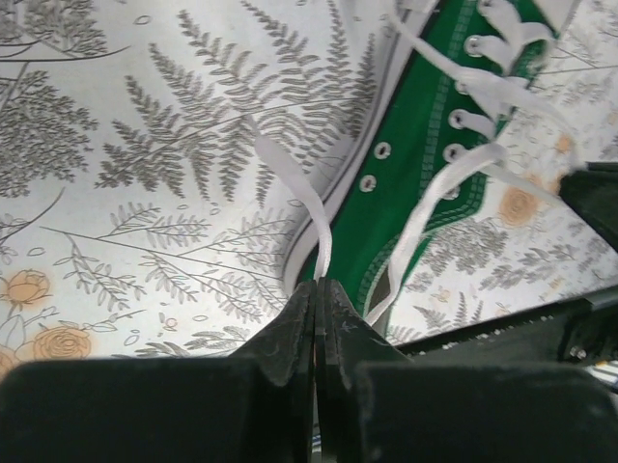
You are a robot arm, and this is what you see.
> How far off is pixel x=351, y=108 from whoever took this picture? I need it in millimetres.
I'd estimate 232 mm.
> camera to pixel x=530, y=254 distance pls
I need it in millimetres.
About 338 mm from the camera.
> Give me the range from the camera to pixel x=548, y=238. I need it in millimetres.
Looks like 338 mm.
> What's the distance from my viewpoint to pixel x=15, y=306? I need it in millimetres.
The camera is 212 mm from pixel x=15, y=306.
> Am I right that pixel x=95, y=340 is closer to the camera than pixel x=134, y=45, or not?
No
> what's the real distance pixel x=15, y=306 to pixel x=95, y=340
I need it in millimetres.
Roughly 42 mm in a straight line.
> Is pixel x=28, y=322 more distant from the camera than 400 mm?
No
